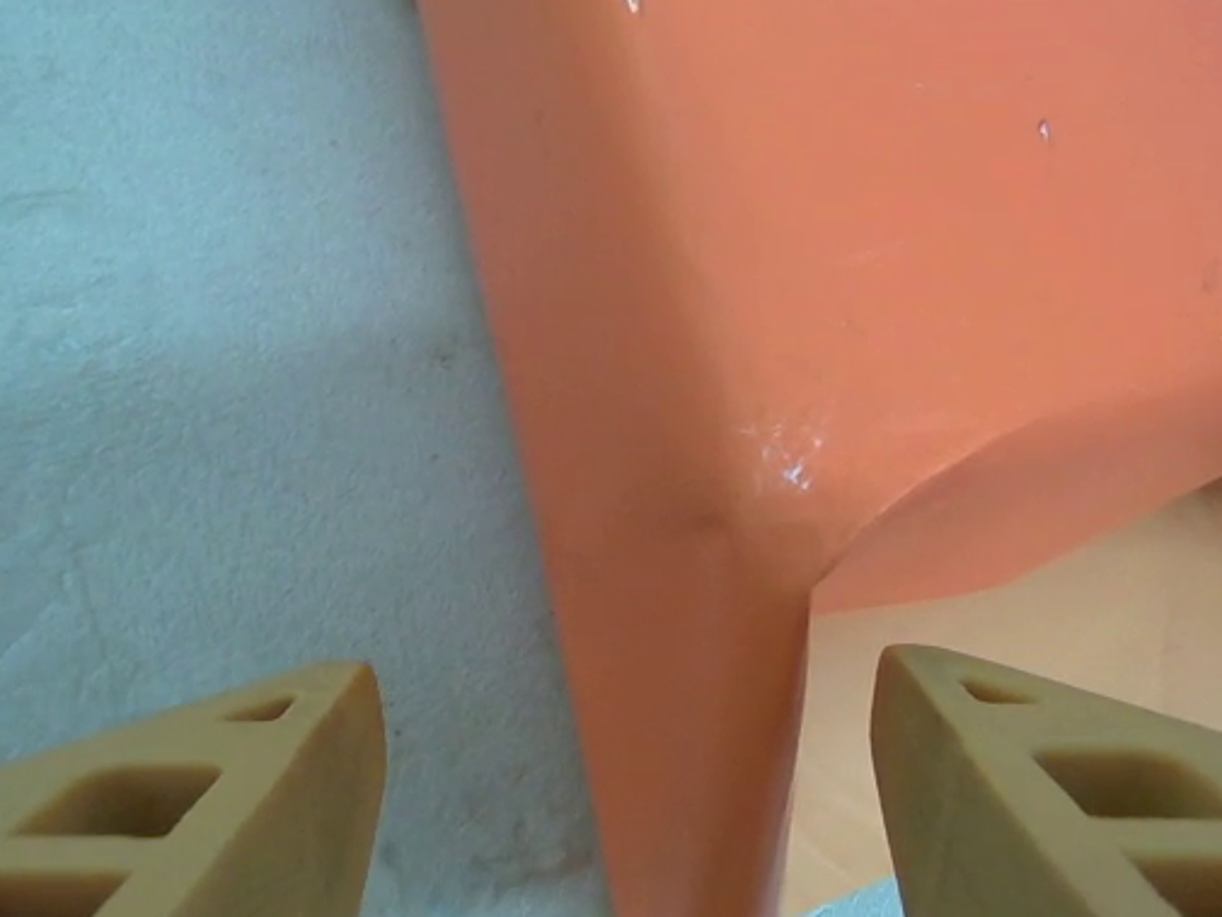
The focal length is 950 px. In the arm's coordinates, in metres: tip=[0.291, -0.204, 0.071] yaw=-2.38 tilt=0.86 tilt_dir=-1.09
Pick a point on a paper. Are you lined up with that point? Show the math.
Paper: pixel (695, 744)
Spot straight below the gripper: (507, 697)
Error right in the picture ≈ 0.013 m
Error up in the picture ≈ -0.005 m
Picture right, in the arm's axes = (cos(yaw), sin(yaw)) = (cos(-2.38), sin(-2.38)) = (-0.724, -0.690)
Picture up, in the arm's axes = (-sin(yaw), cos(yaw)) = (0.690, -0.724)
Move = error right × picture right + error up × picture up = 0.013 × (-0.724, -0.690) + (-0.005) × (0.690, -0.724) = (-0.013, -0.005) m
New position = tip + move = (0.291, -0.204) + (-0.013, -0.005) = (0.278, -0.209) m
Distance to move = √((-0.013)² + (-0.005)²) = 0.014 m
Lined up (within 0.02 m)? 0.014 < 0.02, so yes
